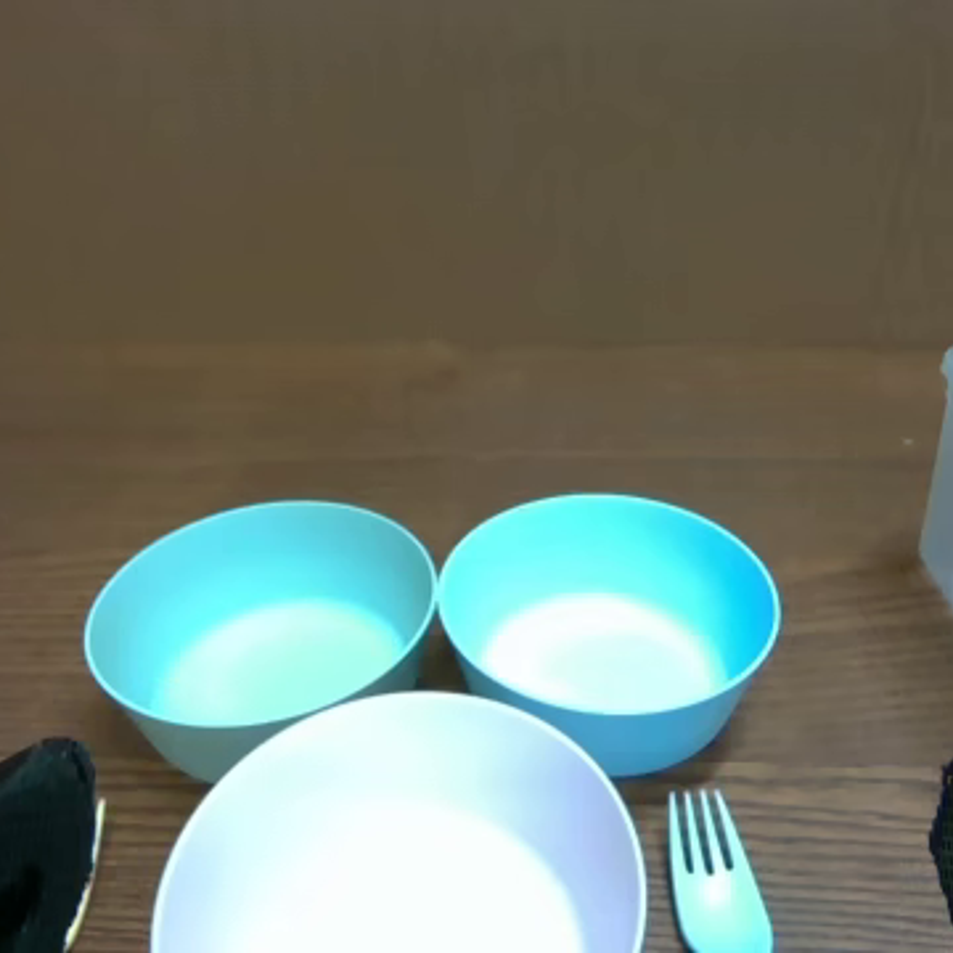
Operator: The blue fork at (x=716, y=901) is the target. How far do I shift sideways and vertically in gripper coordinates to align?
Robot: 5.7 centimeters to the right, 14.7 centimeters down
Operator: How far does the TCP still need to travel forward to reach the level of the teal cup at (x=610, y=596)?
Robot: 23.2 centimeters
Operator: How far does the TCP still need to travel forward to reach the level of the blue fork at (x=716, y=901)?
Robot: 9.8 centimeters
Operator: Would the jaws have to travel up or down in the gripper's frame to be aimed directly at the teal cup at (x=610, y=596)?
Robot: down
